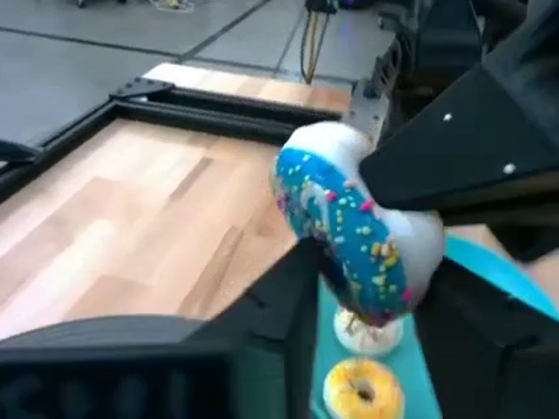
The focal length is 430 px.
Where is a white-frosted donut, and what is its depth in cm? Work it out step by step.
Position in the image: (369, 340)
Endpoints: (335, 328), (400, 341)
Size in pixels = sqrt((400 - 335)**2 + (341 - 328)**2) = 66 px
Actual size ~ 4.5 cm
Depth = focal length * actual size / size in pixels = 430 * 4.5 / 66 = 29.3 cm
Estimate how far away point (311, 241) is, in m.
0.103
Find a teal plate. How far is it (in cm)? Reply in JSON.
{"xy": [472, 255], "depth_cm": 35.5}
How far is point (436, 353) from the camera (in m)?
0.084
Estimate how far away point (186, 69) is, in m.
0.682
